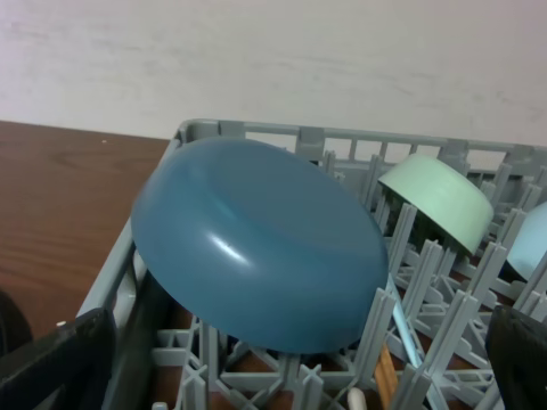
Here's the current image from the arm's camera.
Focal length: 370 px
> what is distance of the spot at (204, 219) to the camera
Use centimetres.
21.2
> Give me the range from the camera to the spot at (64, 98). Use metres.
0.585
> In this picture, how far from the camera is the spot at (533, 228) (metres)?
0.326
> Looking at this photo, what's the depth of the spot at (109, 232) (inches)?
15.6
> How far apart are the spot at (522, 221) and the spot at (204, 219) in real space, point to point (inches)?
11.3
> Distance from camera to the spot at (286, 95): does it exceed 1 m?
No.
